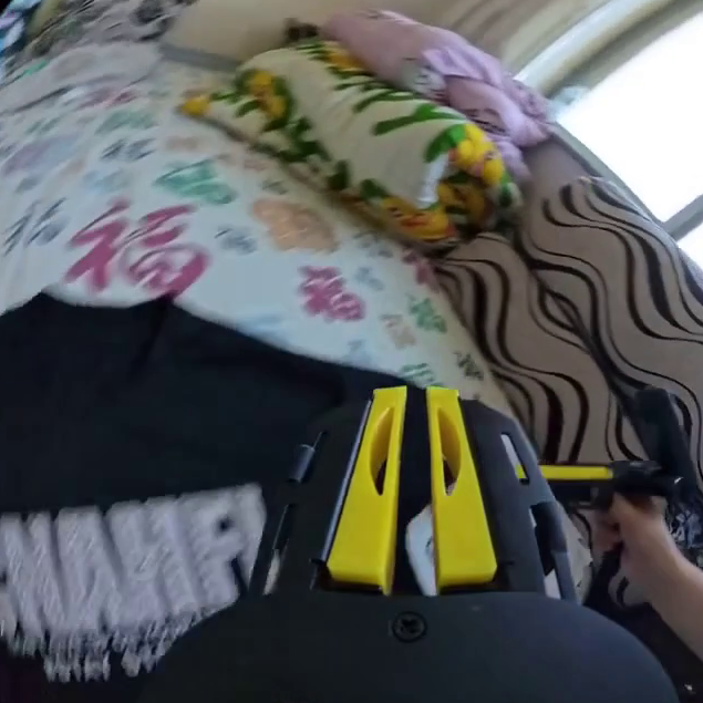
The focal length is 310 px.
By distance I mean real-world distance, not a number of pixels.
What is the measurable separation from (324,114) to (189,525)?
876 millimetres

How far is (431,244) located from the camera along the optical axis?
0.848 m

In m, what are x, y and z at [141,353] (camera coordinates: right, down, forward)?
(-0.242, -0.003, 0.319)

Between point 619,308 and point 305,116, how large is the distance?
923 mm

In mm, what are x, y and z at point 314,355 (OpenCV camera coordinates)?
(-54, 6, 457)

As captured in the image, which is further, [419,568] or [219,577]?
[419,568]

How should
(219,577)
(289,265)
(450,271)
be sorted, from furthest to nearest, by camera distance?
1. (450,271)
2. (289,265)
3. (219,577)

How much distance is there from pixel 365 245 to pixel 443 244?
262mm

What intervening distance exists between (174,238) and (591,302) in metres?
0.841

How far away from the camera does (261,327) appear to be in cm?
43.9

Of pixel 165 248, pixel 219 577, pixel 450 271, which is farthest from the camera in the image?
pixel 450 271

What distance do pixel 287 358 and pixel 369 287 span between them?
0.939 ft

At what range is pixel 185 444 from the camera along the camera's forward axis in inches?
11.61

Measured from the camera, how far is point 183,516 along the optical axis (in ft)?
0.831

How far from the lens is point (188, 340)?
355 mm

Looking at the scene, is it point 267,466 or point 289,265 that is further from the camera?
point 289,265

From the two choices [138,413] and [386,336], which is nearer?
[138,413]

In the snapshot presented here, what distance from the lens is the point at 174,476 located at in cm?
27.1

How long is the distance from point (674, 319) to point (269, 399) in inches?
31.32

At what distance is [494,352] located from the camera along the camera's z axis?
27.89 inches

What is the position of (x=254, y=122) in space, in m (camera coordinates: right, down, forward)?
(-0.298, -0.632, 0.732)

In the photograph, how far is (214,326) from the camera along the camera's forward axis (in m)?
0.384

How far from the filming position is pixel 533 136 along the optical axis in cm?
76.2
